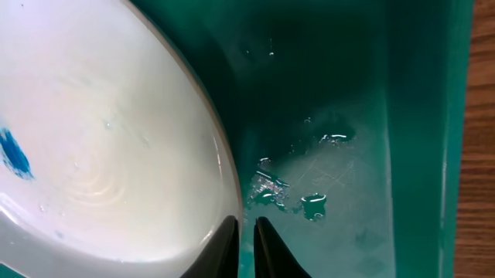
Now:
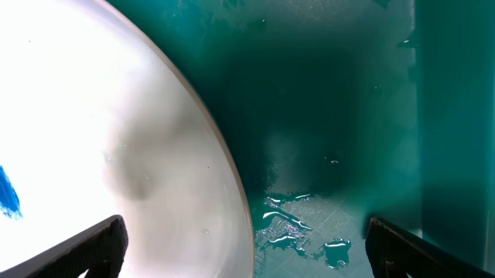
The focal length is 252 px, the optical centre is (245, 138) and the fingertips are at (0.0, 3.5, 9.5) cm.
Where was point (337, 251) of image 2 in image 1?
[314, 205]
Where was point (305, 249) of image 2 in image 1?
[285, 204]
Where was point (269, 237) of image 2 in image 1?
[251, 194]
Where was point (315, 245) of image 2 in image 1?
[293, 200]
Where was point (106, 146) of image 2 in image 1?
[104, 113]
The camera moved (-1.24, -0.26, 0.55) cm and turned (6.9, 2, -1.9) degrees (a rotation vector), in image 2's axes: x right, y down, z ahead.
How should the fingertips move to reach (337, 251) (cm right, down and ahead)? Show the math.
Match in image 1: (314, 205)
Lens distortion: small
Corrected for the turn = (314, 205) rotated by (-6.9, -2, 1.9) degrees = (304, 240)
Shift in x = 304 - 337 = -33 px
Pixels from centre = 304 - 245 = 59 px
Depth = (focal length × move right - pixels from centre × move ahead) / shift = (252 × (-1.24) - 59 × 0.55) / (-33) = (-312.48 - 32.45) / (-33) = -344.93 / (-33) = 10.5 cm
Right of the camera = (x - centre x) × depth / focal length = (337 - 245) × 10.5 / 252 = 3.8 cm
Down from the camera = (y - centre y) × depth / focal length = (251 - 138) × 10.5 / 252 = 4.7 cm
From the fingertips = (right, down, depth) - fingertips = (3.8, 4.7, 10.5) - (0.0, 3.5, 9.5) = (3.8, 1.2, 1.0) cm
Would the fingertips close on that exact spot? maybe
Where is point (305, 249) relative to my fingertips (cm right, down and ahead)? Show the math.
Match in image 1: (285, 204)
Lens distortion: small
Corrected for the turn = (285, 204) rotated by (-6.9, -2, 1.9) degrees = (275, 238)
Shift in x = 275 - 305 = -30 px
Pixels from centre = 275 - 245 = 30 px
Depth = (focal length × move right - pixels from centre × move ahead) / shift = (252 × (-1.24) - 30 × 0.55) / (-30) = (-312.48 - 16.5) / (-30) = -328.98 / (-30) = 11.0 cm
Right of the camera = (x - centre x) × depth / focal length = (305 - 245) × 11.0 / 252 = 2.6 cm
Down from the camera = (y - centre y) × depth / focal length = (249 - 138) × 11.0 / 252 = 4.8 cm
From the fingertips = (right, down, depth) - fingertips = (2.6, 4.8, 11.0) - (0.0, 3.5, 9.5) = (2.6, 1.3, 1.5) cm
Would the fingertips close on that exact spot? no
